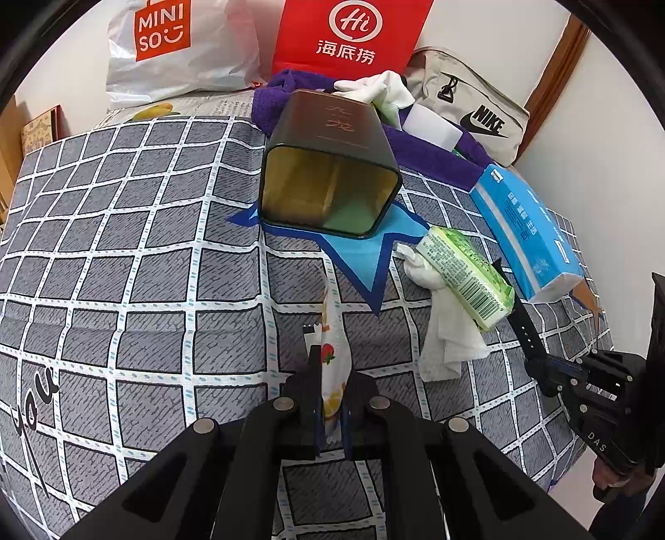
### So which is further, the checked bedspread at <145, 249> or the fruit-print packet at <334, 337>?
The farther one is the checked bedspread.

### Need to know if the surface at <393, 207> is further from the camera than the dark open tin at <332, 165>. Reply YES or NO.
YES.

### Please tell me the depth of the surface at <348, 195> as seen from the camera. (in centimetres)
Maybe 14.6 centimetres.

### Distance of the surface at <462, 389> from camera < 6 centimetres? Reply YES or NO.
NO.

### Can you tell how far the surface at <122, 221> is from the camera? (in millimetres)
Approximately 133 millimetres.

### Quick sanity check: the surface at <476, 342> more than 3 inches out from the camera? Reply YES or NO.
YES.

